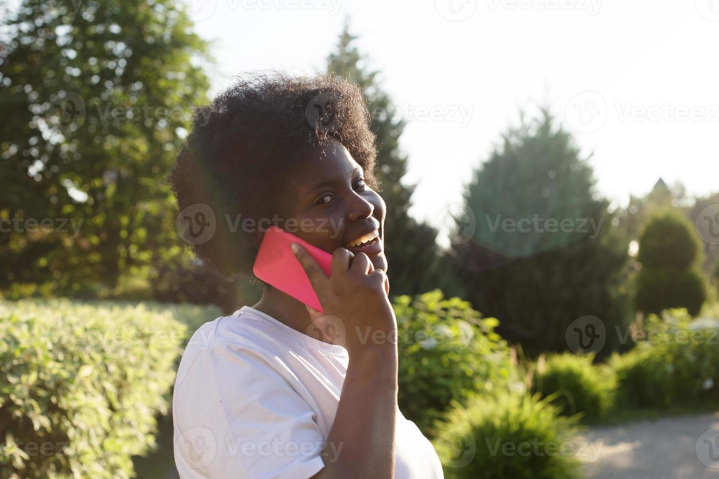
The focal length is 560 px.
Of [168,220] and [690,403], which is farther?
[168,220]

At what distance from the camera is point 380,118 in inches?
455

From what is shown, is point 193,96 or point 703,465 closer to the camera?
point 703,465

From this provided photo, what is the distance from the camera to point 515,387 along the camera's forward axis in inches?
246

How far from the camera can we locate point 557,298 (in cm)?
1330

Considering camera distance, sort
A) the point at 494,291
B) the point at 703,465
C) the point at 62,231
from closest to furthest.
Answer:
the point at 703,465, the point at 494,291, the point at 62,231

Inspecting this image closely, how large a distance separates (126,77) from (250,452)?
17317 millimetres

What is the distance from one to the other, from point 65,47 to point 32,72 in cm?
118

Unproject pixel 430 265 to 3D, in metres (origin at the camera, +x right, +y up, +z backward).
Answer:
(1.46, -0.54, -11.65)

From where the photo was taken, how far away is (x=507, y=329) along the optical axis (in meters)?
13.6

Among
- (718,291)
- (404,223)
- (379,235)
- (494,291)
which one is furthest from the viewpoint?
(718,291)

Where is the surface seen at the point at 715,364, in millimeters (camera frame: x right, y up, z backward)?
(5645, -1988, -8922)

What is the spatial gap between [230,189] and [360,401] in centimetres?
77

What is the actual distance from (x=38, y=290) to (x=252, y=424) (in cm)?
1837

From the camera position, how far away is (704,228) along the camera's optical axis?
16.8 meters

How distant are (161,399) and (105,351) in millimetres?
1534

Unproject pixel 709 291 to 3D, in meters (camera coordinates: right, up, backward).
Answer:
(9.75, -1.44, -15.69)

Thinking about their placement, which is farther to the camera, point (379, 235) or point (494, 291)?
point (494, 291)

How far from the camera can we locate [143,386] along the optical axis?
542 centimetres

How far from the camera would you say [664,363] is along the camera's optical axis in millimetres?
9078

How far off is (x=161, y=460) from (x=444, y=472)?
151 inches

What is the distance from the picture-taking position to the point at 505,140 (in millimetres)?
14195

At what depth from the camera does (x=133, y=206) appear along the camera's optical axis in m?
16.8
